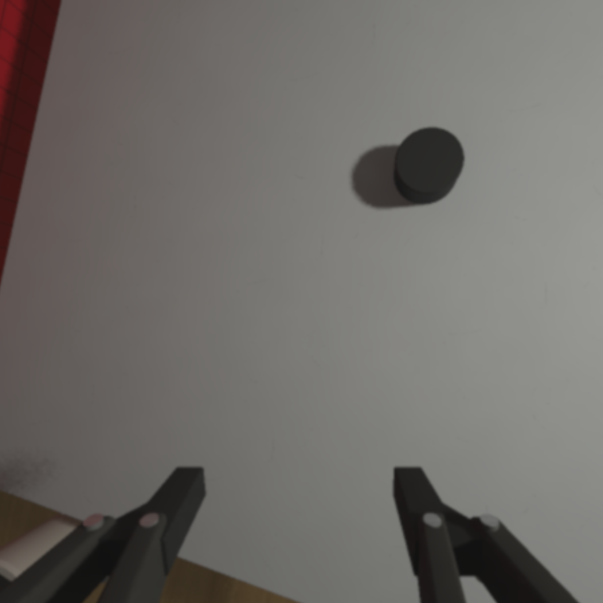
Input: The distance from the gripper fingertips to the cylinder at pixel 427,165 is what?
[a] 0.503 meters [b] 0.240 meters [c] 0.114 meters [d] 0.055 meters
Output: b
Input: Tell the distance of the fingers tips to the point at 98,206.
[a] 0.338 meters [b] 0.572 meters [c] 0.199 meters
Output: a
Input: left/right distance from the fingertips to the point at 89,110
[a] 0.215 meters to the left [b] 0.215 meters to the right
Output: a
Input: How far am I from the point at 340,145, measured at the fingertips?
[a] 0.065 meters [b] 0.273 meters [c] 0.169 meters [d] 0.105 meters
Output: b
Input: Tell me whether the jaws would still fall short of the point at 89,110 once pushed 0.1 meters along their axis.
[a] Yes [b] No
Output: a
